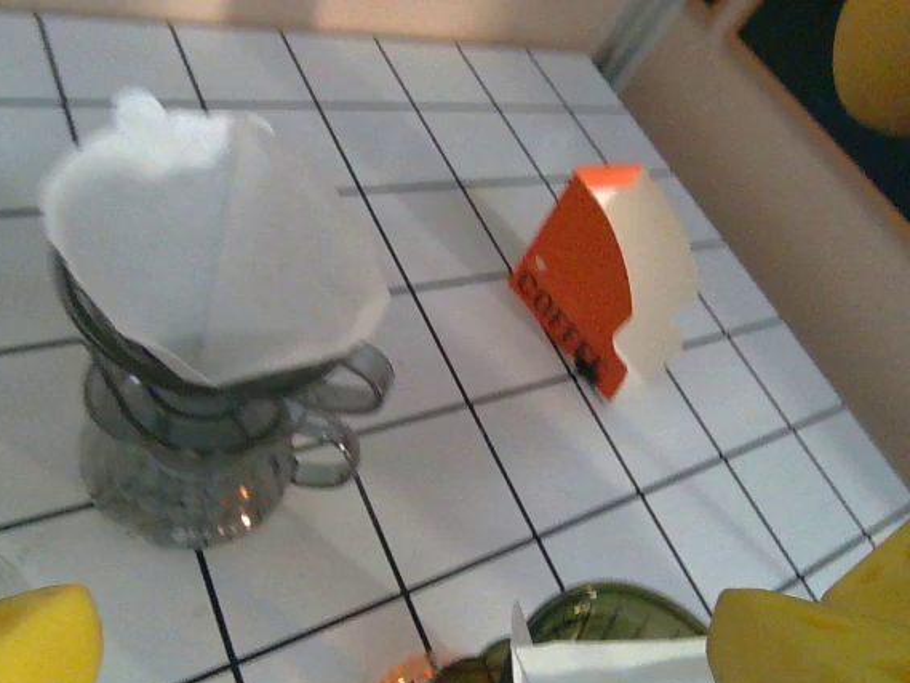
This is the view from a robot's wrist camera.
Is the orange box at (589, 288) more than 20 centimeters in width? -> no
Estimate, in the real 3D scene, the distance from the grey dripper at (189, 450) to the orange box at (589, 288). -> 0.299 meters
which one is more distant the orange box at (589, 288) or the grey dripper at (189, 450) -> the orange box
